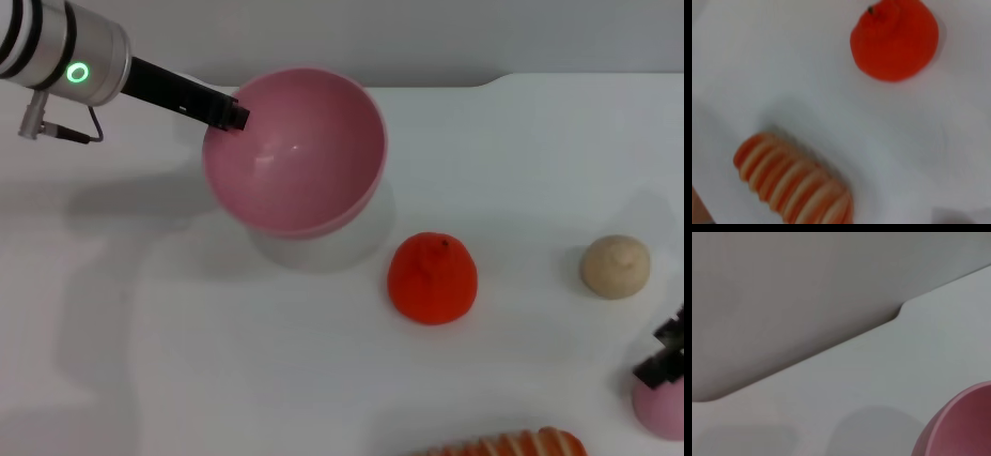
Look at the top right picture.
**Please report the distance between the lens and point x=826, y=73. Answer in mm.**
around 317 mm

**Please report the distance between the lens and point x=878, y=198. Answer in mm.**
around 277 mm

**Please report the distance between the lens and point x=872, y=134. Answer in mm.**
around 289 mm

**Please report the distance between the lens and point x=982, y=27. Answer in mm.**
around 273 mm

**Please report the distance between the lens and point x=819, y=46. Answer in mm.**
around 326 mm

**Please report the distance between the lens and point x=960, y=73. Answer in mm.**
around 273 mm

